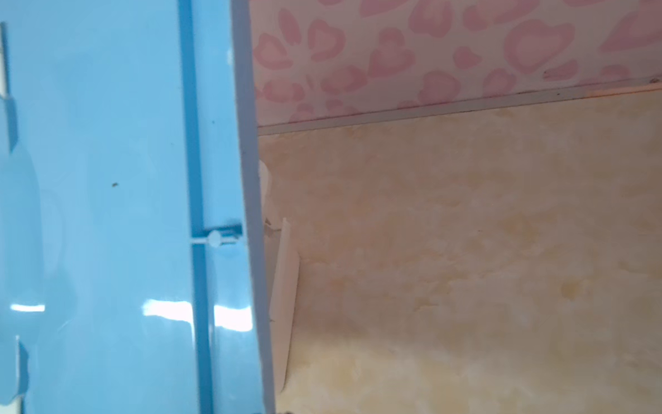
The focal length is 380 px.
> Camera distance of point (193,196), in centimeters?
10.2 centimeters
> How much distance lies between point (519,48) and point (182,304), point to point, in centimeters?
55.6 centimeters
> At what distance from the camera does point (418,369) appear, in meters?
0.416 meters
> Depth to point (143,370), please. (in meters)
0.113 meters
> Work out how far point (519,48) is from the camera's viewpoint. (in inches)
21.1 inches
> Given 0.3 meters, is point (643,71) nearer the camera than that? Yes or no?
No
